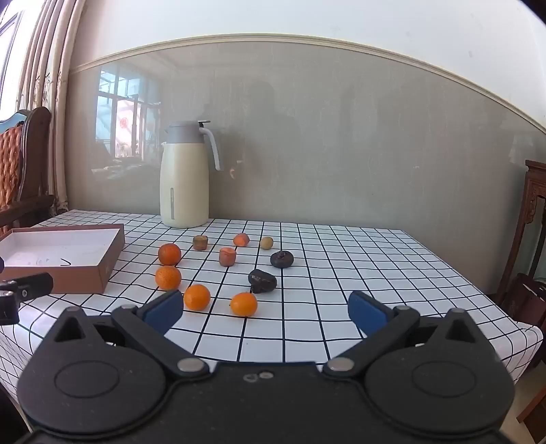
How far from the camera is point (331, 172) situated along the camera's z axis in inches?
27.81

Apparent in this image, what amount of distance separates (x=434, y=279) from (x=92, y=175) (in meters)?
1.047

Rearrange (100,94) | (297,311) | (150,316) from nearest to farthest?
(150,316) < (297,311) < (100,94)

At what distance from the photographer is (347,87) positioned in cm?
63.0

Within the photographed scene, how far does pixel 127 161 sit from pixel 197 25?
507mm

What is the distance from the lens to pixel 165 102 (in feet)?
2.180

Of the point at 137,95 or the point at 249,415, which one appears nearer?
the point at 249,415

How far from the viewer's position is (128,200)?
75.8cm

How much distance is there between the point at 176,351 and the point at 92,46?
3.690 ft

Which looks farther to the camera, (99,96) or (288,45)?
(99,96)

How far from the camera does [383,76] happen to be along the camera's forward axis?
1.995 ft

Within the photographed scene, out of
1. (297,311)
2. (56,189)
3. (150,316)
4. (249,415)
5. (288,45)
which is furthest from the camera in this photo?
(56,189)

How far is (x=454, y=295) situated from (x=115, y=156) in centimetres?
98.6

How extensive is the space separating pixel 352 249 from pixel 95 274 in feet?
1.678

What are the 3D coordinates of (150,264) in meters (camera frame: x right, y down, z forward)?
(-0.213, 0.059, 0.428)

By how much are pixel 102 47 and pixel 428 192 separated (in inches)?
50.21

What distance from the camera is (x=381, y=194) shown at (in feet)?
2.345

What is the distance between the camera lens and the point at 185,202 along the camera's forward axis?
0.609m

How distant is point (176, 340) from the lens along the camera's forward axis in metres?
0.256

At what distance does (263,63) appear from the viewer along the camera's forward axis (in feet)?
2.036

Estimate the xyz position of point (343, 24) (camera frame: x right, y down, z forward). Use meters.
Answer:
(0.238, -0.652, 0.574)

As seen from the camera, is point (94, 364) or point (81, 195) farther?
point (81, 195)

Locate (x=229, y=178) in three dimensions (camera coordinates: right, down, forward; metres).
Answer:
(-0.111, -0.154, 0.724)
